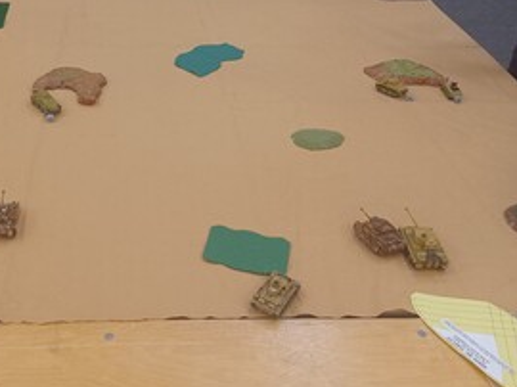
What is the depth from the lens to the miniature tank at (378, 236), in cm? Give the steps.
Edge pixels: (358, 219), (401, 255)
Actual size parallel to the image plane ≈ 11.5 cm
Size in pixels = √((401 − 358)² + (255 − 219)²) = 56 px
Focal length ≈ 670 px
Distance from the camera = focal length × actual size / size in pixels = 670 × 11.5 / 56 = 137.6 cm
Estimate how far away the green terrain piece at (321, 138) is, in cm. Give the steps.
Edge pixels: (291, 140), (344, 140)
Actual size parallel to the image plane ≈ 13.0 cm
Size in pixels = 344 − 291 = 53 px
Distance from the camera = focal length × actual size / size in pixels = 670 × 13.0 / 53 = 164.3 cm
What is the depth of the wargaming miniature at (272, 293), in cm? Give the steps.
Edge pixels: (288, 276), (262, 316)
Actual size parallel to the image plane ≈ 8.4 cm
Size in pixels = √((288 − 262)² + (316 − 276)²) = 48 px
Distance from the camera = focal length × actual size / size in pixels = 670 × 8.4 / 48 = 117.2 cm
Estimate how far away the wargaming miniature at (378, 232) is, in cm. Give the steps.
Edge pixels: (358, 219), (402, 255)
Actual size parallel to the image plane ≈ 11.5 cm
Size in pixels = √((402 − 358)² + (255 − 219)²) = 57 px
Distance from the camera = focal length × actual size / size in pixels = 670 × 11.5 / 57 = 135.2 cm
